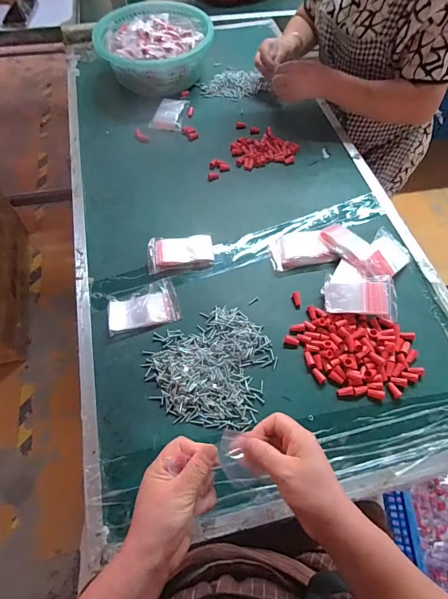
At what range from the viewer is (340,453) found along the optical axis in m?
0.486

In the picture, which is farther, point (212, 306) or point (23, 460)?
point (23, 460)

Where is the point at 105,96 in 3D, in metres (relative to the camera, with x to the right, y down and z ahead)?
(-0.293, -0.501, 0.881)

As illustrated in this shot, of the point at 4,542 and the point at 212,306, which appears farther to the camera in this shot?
the point at 4,542

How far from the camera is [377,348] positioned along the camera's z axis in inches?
21.49

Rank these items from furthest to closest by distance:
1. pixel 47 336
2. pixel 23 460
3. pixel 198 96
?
pixel 47 336 > pixel 23 460 > pixel 198 96

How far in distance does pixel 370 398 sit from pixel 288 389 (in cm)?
11.8

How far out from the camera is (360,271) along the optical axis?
602mm

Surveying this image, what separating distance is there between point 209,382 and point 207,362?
1.20 inches

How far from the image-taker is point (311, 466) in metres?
0.349

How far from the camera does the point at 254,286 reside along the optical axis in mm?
609

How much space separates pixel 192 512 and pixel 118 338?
0.933ft

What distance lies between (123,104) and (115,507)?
0.843 meters

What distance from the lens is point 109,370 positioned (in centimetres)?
54.0

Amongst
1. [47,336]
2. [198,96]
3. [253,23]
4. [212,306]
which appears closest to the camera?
[212,306]

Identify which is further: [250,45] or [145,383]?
[250,45]

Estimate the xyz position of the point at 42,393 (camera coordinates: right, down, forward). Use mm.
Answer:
(-636, 328, 1268)

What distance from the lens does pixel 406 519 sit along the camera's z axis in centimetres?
82.1

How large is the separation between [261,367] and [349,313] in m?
0.173

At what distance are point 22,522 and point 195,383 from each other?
38.02 inches

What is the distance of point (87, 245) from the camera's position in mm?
656

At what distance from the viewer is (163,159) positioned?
77.2 centimetres

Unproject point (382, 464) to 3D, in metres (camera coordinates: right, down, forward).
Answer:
(0.210, 0.217, 0.477)
